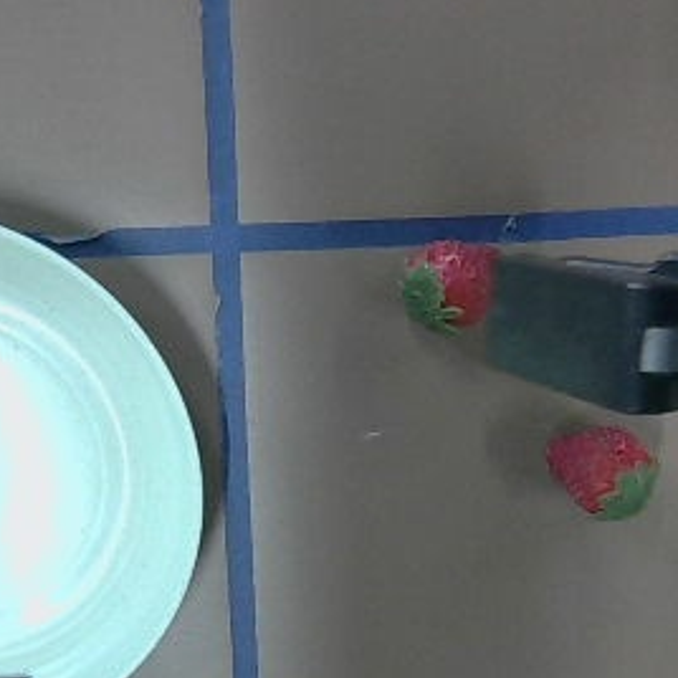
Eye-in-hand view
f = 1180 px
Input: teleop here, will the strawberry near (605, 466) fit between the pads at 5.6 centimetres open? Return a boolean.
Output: true
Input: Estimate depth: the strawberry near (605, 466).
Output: 40.6 centimetres
